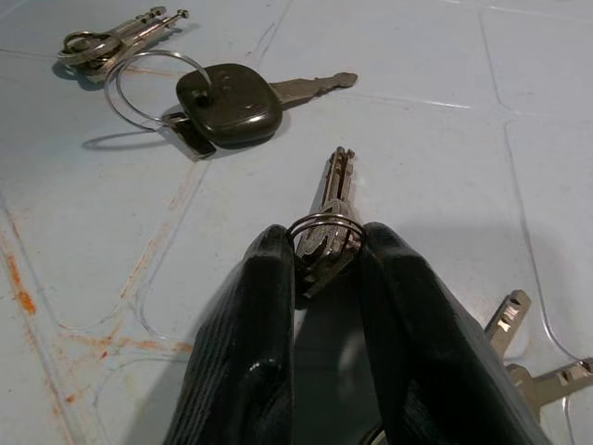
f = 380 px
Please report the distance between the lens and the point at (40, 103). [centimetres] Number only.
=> 14.6
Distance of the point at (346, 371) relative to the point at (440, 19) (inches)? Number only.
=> 7.9
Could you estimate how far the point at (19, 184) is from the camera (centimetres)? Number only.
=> 12.3
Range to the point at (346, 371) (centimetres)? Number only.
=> 9.2
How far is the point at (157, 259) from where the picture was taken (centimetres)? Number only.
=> 11.1
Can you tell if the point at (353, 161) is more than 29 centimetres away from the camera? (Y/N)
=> N.
